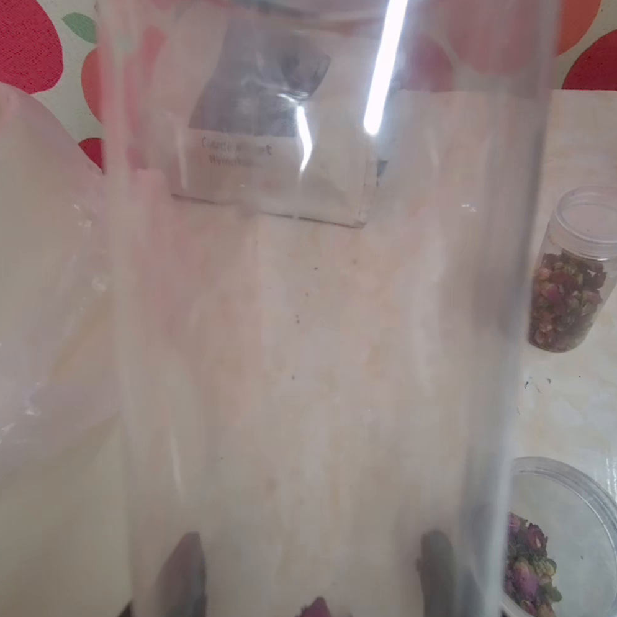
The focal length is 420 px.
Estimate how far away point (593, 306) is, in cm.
31.3
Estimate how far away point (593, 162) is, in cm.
48.1
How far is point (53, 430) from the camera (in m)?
0.13
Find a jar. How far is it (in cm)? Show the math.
Location: (599, 221)
Edge pixels: (541, 246), (613, 287)
Size in pixels = sqrt((613 - 541)**2 + (287 - 246)**2) = 83 px
Actual size ~ 5.6 cm
Depth = focal length * actual size / size in pixels = 420 * 5.6 / 83 = 28.3 cm
